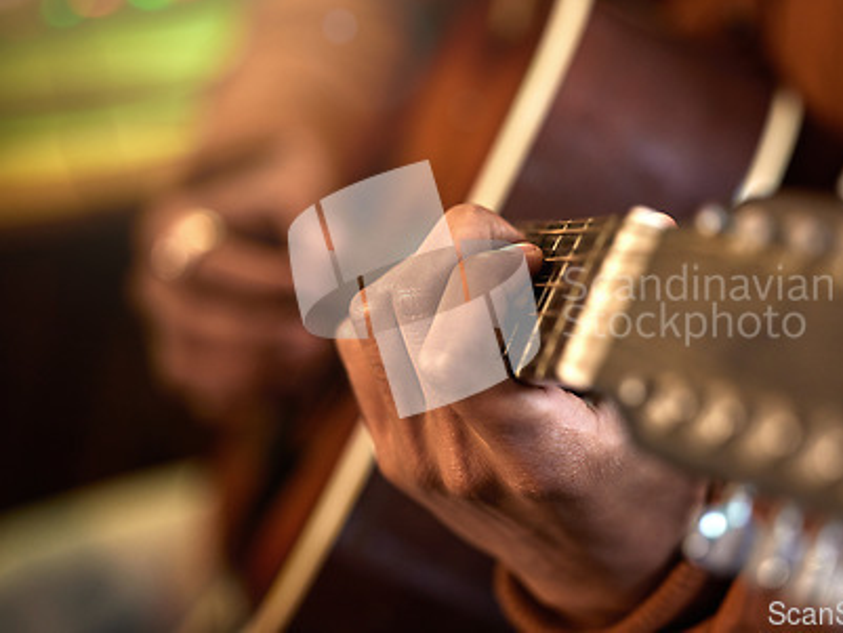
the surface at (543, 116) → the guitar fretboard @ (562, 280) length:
16.6 centimeters
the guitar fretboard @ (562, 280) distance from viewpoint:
32.2 centimeters
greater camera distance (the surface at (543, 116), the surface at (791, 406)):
The surface at (543, 116)
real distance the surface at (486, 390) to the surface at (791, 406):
8.8 centimeters
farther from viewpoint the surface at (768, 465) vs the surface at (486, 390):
The surface at (486, 390)
